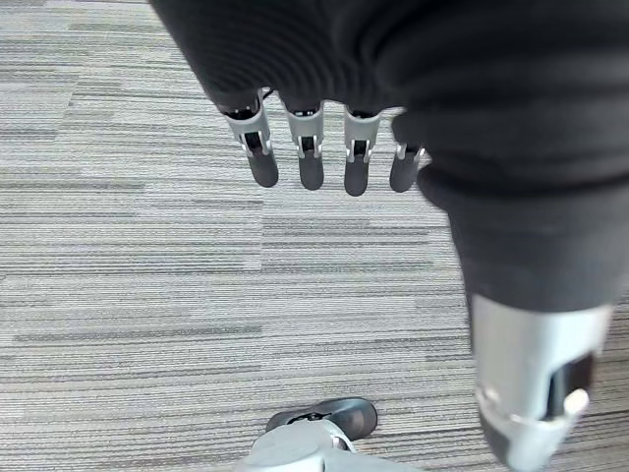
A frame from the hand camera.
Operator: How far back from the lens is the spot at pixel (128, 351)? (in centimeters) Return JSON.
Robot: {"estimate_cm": 47.6}
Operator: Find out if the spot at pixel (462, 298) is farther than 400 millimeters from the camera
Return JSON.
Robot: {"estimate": true}
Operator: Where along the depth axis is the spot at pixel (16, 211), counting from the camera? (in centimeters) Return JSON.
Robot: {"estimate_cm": 52.1}
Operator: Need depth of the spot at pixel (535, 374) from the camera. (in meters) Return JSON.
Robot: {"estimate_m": 0.068}
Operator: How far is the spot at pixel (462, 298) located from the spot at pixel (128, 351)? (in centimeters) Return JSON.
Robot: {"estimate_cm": 56.9}
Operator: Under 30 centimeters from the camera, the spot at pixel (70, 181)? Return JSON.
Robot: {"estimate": false}
